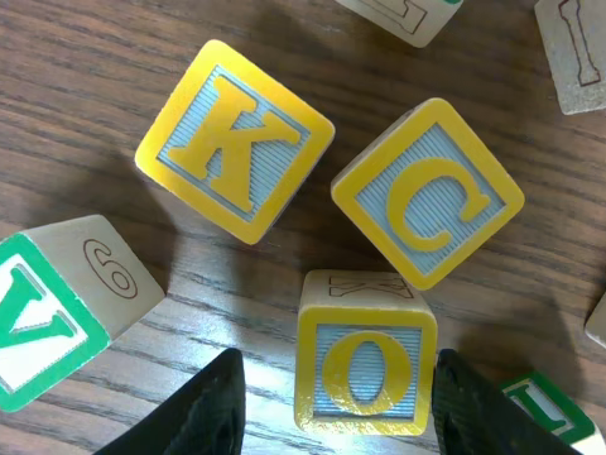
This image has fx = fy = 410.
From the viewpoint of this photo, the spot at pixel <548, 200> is 10.9 centimetres away.
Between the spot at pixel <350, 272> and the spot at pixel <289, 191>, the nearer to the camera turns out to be the spot at pixel <289, 191>.
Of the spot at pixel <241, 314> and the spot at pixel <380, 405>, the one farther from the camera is the spot at pixel <241, 314>.
